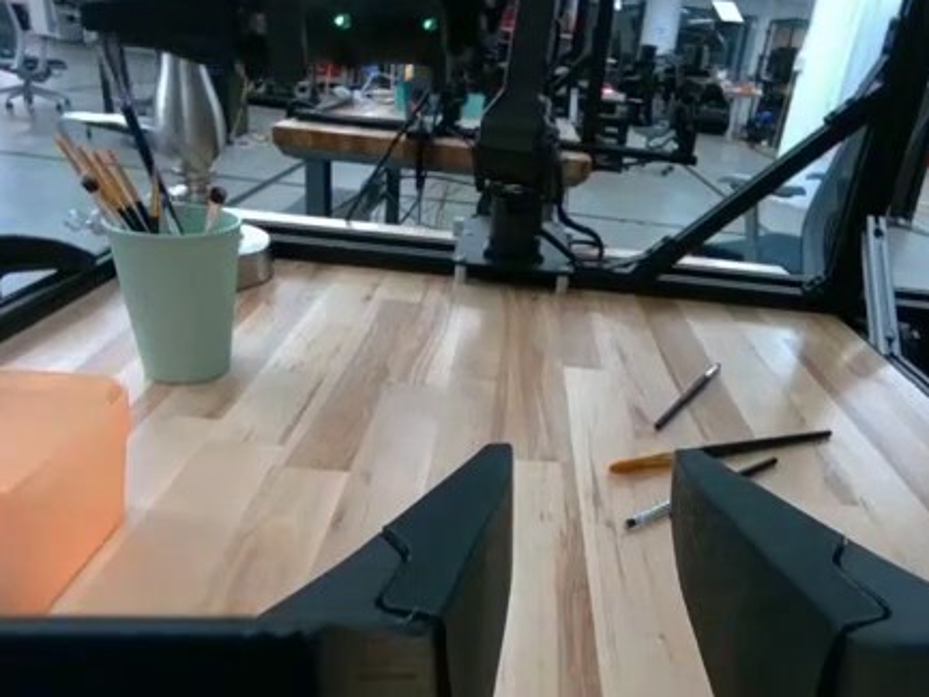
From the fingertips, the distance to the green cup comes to 41 centimetres.
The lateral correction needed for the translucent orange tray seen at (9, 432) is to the left.
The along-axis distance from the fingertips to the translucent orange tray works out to 22 centimetres.
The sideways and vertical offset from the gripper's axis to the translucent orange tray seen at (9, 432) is 27 centimetres left and 9 centimetres down.
